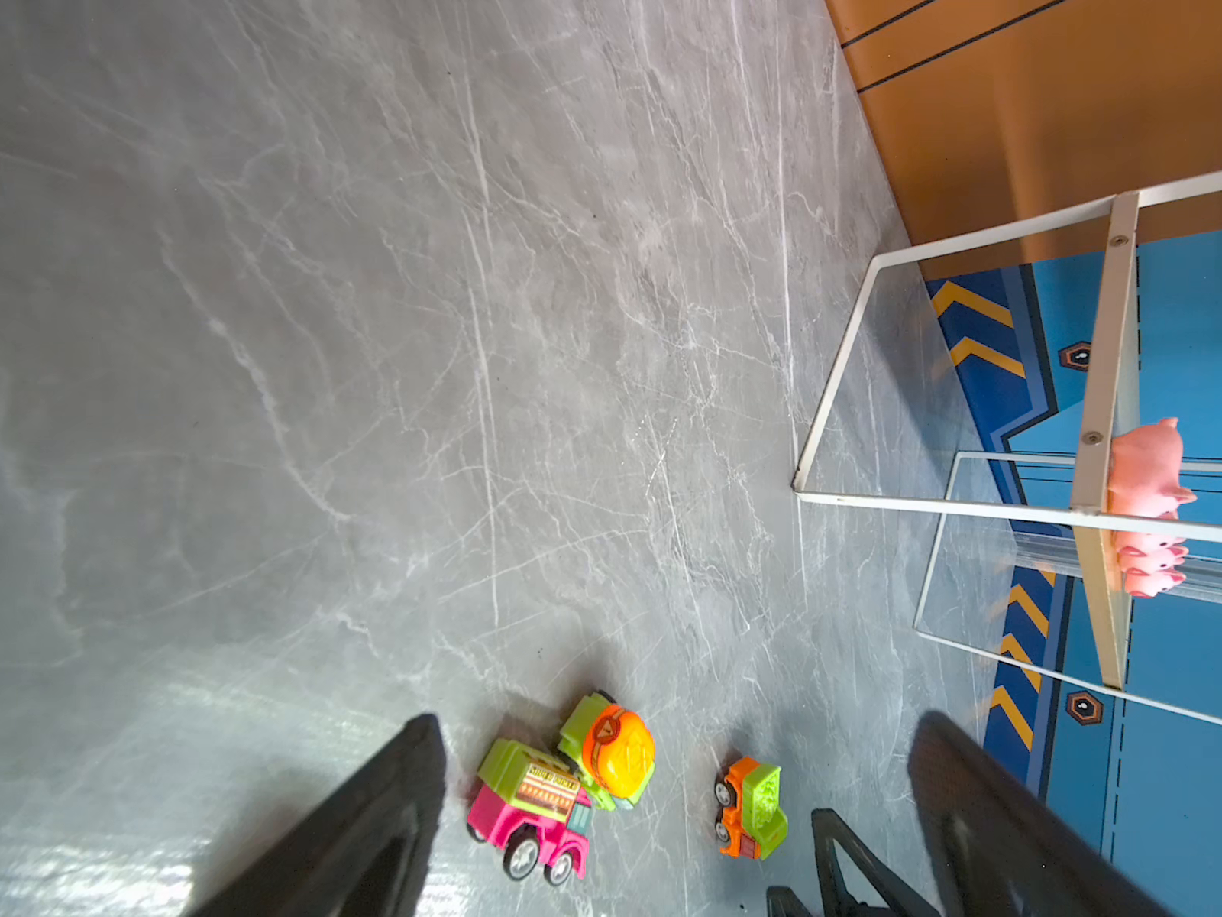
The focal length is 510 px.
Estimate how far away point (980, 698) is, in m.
0.729
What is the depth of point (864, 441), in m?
0.423
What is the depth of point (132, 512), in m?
0.129
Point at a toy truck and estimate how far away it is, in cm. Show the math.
Position in the image: (748, 788)
Edges: (722, 808), (780, 808)
Size in the image = 780 − 722 = 58 px
Actual size ≈ 3.3 cm
Distance from the camera = focal length × actual size / size in the image = 510 × 3.3 / 58 = 29.0 cm
